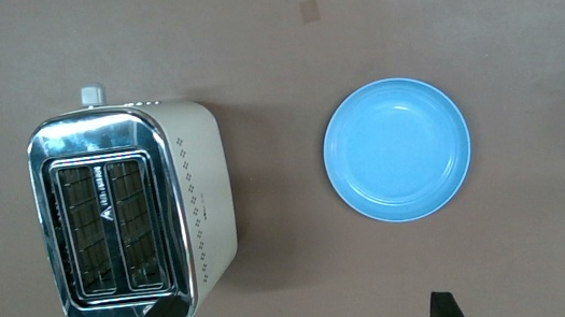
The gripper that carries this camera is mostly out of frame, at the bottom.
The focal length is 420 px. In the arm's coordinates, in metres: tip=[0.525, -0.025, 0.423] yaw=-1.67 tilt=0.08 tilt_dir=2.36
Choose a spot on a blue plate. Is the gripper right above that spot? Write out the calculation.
Blue plate: at (395, 144)
Where the gripper would land: (344, 142)
Error right in the image: about 0.070 m
Error up in the image: about -0.004 m
Image right, in the arm's axes = (cos(yaw), sin(yaw)) = (cos(-1.67), sin(-1.67)) = (-0.099, -0.995)
Image up, in the arm's axes = (-sin(yaw), cos(yaw)) = (0.995, -0.099)
Move = error right * image right + error up * image up = 0.070 * (-0.099, -0.995) + (-0.004) * (0.995, -0.099) = (-0.011, -0.069) m
New position = tip + move = (0.525, -0.025) + (-0.011, -0.069) = (0.514, -0.094) m
Distance to move = sqrt((-0.011)^2 + (-0.069)^2) = 0.070 m
Lined up (within 0.02 m)? 0.070 >= 0.02, so no
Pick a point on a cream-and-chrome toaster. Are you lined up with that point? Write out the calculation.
Cream-and-chrome toaster: at (130, 182)
Where the gripper would land: (344, 142)
Error right in the image: about -0.226 m
Error up in the image: about -0.018 m
Image right, in the arm's axes = (cos(yaw), sin(yaw)) = (cos(-1.67), sin(-1.67)) = (-0.099, -0.995)
Image up, in the arm's axes = (-sin(yaw), cos(yaw)) = (0.995, -0.099)
Move = error right * image right + error up * image up = -0.226 * (-0.099, -0.995) + (-0.018) * (0.995, -0.099) = (0.004, 0.227) m
New position = tip + move = (0.525, -0.025) + (0.004, 0.227) = (0.529, 0.202) m
Distance to move = sqrt(0.004^2 + 0.227^2) = 0.227 m
Lined up (within 0.02 m)? 0.227 >= 0.02, so no
